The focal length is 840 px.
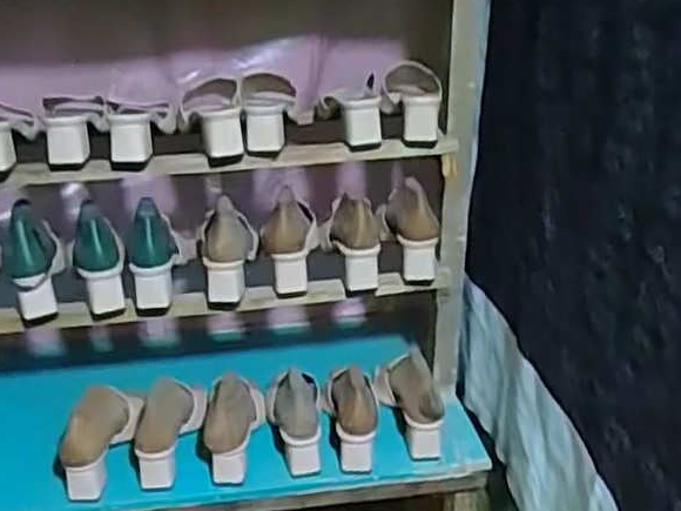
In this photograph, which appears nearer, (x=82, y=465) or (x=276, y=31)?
(x=82, y=465)

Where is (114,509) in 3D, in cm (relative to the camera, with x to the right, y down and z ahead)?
(-32.2, 36.2, 118.5)

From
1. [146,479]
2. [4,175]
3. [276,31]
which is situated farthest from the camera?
[276,31]

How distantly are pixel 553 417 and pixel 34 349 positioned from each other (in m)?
0.981

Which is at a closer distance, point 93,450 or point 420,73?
point 93,450

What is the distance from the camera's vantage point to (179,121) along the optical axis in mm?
1191

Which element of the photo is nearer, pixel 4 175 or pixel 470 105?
pixel 4 175

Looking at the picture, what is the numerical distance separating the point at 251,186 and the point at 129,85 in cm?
27.6

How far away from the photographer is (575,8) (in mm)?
988

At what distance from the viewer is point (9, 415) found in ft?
4.468

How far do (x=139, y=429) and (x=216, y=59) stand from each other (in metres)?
0.579

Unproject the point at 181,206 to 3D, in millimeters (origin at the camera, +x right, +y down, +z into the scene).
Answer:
(-295, -91, 1557)

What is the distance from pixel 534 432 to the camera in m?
1.152

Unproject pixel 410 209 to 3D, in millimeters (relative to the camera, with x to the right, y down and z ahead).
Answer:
(109, -71, 1315)

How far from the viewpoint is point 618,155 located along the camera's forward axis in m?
0.867

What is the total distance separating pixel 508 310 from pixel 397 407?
281mm

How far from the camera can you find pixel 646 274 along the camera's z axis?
0.835 metres

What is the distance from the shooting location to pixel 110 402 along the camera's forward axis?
120.8 centimetres

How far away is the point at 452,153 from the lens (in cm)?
121.8

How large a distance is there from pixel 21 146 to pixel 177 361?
0.519 meters

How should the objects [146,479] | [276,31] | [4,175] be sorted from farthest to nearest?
1. [276,31]
2. [146,479]
3. [4,175]

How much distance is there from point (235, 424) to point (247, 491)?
0.325 feet

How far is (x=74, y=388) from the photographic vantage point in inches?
56.22
